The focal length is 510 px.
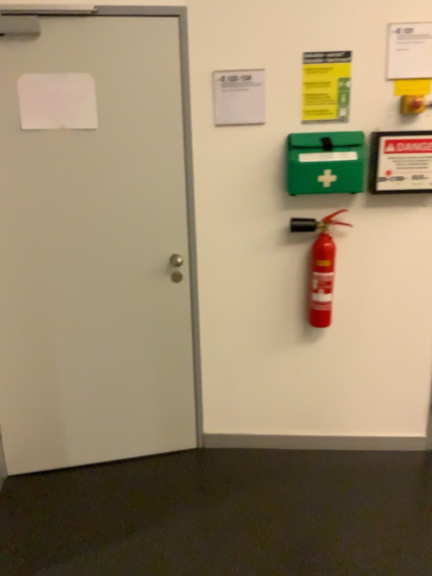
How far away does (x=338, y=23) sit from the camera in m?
2.01

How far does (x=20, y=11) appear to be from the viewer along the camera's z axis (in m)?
1.94

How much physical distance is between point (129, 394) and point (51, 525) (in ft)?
2.17

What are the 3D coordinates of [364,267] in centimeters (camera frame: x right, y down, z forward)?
(68, -9, 231)

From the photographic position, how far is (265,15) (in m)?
2.02

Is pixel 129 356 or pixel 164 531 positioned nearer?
pixel 164 531

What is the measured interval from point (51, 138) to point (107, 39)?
47cm

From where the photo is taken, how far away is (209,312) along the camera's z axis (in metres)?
2.44

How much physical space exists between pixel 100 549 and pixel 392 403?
4.87 ft

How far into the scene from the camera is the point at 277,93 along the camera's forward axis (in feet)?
7.00

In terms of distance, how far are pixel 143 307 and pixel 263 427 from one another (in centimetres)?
88

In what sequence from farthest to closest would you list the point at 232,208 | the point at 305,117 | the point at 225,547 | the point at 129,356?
1. the point at 129,356
2. the point at 232,208
3. the point at 305,117
4. the point at 225,547

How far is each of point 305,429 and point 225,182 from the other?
4.28ft

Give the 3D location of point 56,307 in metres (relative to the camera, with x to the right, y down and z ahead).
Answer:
(-0.74, 0.09, 2.34)

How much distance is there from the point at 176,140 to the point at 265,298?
2.71 ft

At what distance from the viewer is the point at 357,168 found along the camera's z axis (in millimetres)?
2117

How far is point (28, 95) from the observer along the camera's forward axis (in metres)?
2.02

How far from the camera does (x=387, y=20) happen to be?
6.55 ft

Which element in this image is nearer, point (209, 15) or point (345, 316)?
point (209, 15)

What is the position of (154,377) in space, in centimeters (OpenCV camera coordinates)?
(-30, 45, 252)

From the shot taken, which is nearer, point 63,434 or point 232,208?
point 232,208

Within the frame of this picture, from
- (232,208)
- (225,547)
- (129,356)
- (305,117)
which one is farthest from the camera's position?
(129,356)

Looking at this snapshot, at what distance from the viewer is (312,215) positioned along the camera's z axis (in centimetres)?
226
